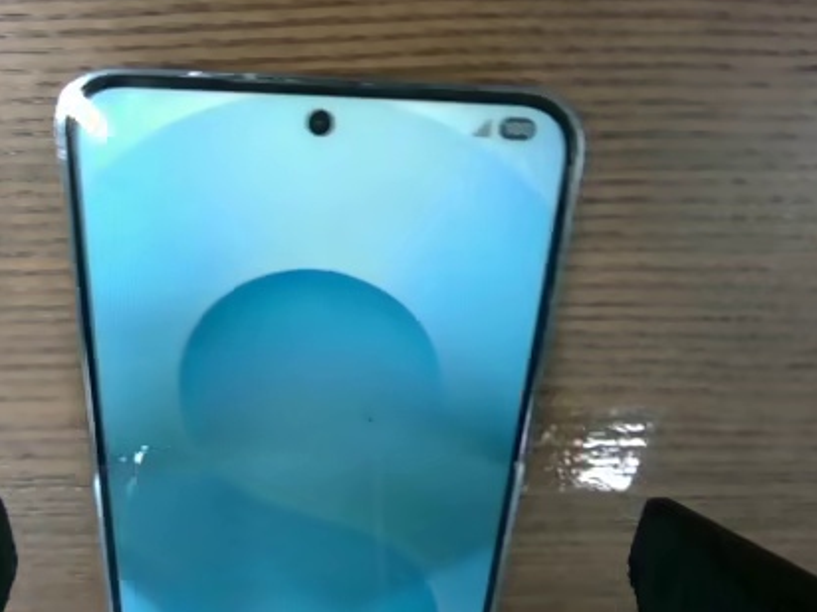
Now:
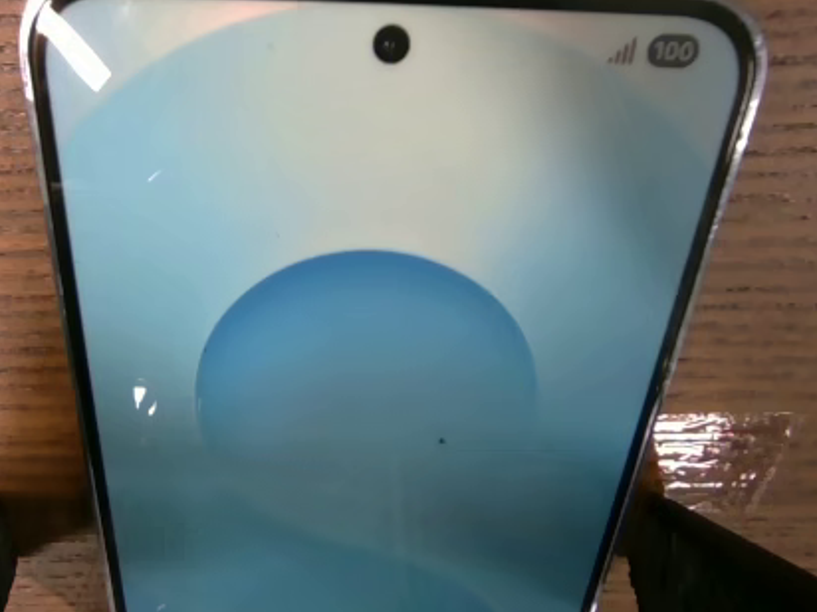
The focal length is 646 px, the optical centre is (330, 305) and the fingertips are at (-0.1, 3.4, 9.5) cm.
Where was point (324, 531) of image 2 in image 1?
[281, 500]
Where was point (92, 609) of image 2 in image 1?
[88, 577]
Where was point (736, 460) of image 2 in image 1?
[617, 447]
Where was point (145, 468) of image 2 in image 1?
[138, 443]
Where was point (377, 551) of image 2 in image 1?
[326, 519]
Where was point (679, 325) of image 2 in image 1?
[544, 328]
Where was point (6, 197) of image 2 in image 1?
[37, 229]
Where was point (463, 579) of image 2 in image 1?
[396, 543]
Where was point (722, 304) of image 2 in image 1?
[586, 315]
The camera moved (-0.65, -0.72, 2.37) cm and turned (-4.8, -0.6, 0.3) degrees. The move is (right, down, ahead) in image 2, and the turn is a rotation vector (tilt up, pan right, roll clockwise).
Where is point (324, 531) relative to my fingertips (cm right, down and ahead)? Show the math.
In image 1: (281, 500)
Lens distortion: small
Without the rotation = (281, 500) rotated by (4.8, 0.6, -0.3) degrees = (290, 442)
Shift in y = 442 - 531 = -89 px
Pixels from centre = 442 - 305 = 137 px
Depth = (focal length · move down - pixels from centre · move ahead) / shift = (646 · (-0.72) - 137 · 2.37) / (-89) = (-465.12 - 324.69) / (-89) = -789.81 / (-89) = 8.9 cm
Right of the camera = (x - centre x) · depth / focal length = (324 - 330) · 8.9 / 646 = -0.1 cm
Down from the camera = (y - centre y) · depth / focal length = (531 - 305) · 8.9 / 646 = 3.1 cm
Offset = (right, down, depth) - fingertips = (-0.1, 3.1, 8.9) - (-0.1, 3.4, 9.5) = (0.0, -0.3, -0.6) cm
Would closing now pinch that exact spot? yes
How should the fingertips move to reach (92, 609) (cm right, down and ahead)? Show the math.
In image 1: (88, 577)
Lens distortion: small
Without the rotation = (88, 577) rotated by (4.8, 0.6, -0.3) degrees = (104, 516)
Shift in y = 516 - 609 = -93 px
Pixels from centre = 516 - 305 = 211 px
Depth = (focal length · move down - pixels from centre · move ahead) / shift = (646 · (-0.72) - 211 · 2.37) / (-93) = (-465.12 - 500.07) / (-93) = -965.19 / (-93) = 10.4 cm
Right of the camera = (x - centre x) · depth / focal length = (92 - 330) · 10.4 / 646 = -3.8 cm
Down from the camera = (y - centre y) · depth / focal length = (609 - 305) · 10.4 / 646 = 4.9 cm
Offset = (right, down, depth) - fingertips = (-3.8, 4.9, 10.4) - (-0.1, 3.4, 9.5) = (-3.7, 1.5, 0.9) cm
Would closing now pinch that exact spot? no
